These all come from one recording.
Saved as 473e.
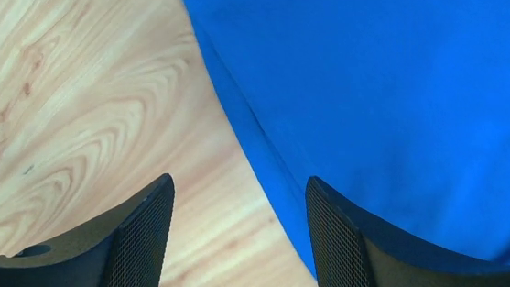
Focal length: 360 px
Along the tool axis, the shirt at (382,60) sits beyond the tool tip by 9.5 cm.
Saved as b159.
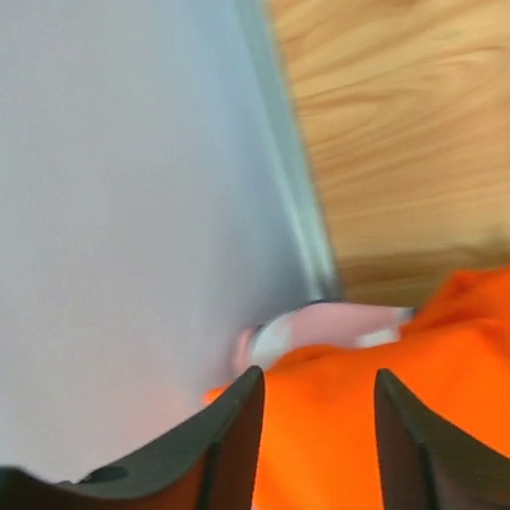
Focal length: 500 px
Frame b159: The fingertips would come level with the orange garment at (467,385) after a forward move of 4.8 cm.
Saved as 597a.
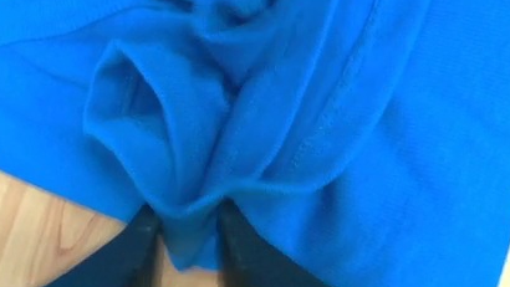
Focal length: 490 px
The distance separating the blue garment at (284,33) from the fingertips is 7.6 cm.
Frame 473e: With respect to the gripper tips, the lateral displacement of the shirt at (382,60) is 8.7 cm right.
